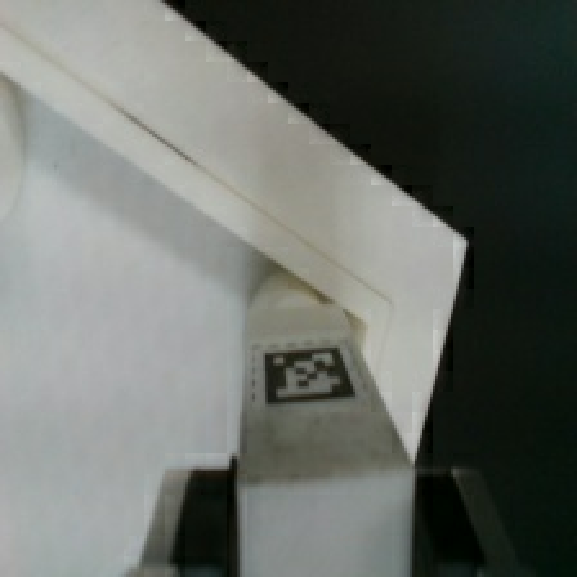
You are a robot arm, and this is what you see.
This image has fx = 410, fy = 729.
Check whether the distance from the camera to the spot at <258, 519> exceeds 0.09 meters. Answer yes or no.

no

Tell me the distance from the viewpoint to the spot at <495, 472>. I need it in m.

approx. 0.18 meters

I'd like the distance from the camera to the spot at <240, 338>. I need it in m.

approx. 0.16 meters

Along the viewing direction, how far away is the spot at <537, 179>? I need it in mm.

approx. 171 millimeters

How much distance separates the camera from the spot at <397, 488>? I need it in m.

approx. 0.07 meters

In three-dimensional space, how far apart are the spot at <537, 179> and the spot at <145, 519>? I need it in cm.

approx. 18 centimeters

